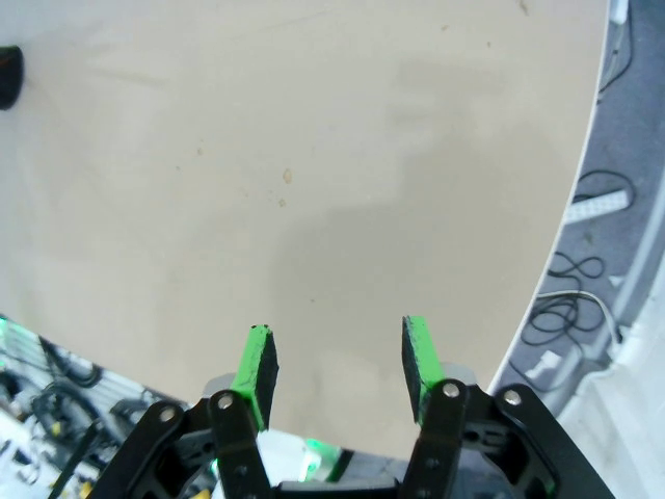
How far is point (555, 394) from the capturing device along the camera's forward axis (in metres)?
1.346

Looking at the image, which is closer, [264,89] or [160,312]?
[264,89]

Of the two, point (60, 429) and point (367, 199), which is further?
point (60, 429)

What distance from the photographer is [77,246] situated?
0.346 meters

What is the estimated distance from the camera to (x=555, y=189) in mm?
258

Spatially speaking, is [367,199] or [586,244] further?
[586,244]

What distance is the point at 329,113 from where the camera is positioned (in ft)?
0.866

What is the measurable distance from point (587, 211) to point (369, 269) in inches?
45.04

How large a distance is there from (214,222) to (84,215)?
15.7cm

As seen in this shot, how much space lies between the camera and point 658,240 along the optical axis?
1.038m

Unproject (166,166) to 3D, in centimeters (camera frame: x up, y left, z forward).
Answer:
(7.8, 14.3, 29.7)

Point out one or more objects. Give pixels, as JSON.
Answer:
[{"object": "pen holder", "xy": [9, 76]}]

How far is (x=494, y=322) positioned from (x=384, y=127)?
0.190 meters

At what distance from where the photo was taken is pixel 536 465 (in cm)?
7.4

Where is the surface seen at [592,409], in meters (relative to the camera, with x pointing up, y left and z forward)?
(-0.602, -1.027, 1.155)

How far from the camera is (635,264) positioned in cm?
109.6

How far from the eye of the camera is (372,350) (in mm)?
336

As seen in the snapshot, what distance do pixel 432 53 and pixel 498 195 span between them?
0.117m
